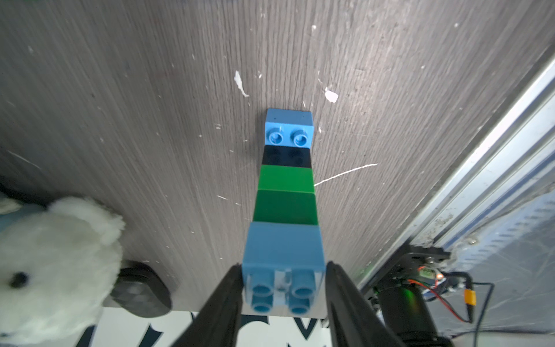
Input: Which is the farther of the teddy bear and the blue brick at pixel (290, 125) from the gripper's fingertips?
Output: the teddy bear
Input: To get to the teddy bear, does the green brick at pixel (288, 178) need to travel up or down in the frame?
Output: down
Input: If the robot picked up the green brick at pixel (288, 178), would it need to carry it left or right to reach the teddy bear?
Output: left
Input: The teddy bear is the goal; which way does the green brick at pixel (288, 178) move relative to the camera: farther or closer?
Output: farther
